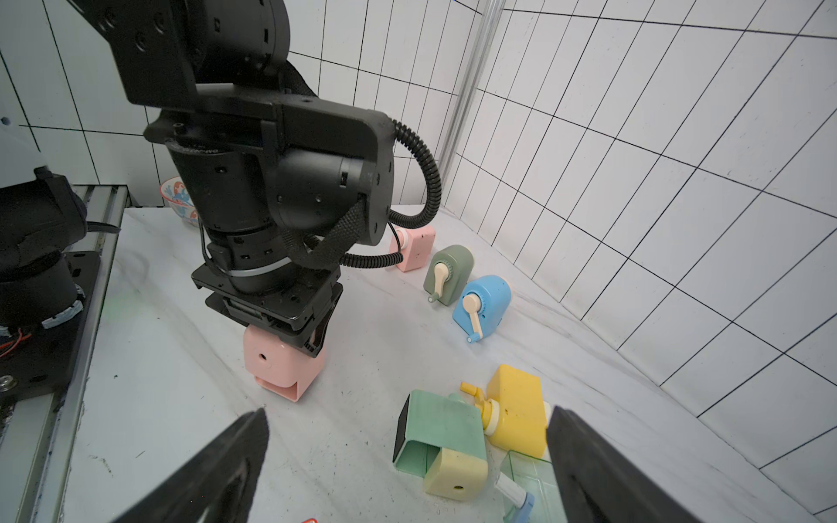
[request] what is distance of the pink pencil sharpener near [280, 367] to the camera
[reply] 10.2 inches
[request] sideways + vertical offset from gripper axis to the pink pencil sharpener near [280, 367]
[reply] 4.4 inches left; 4.1 inches down
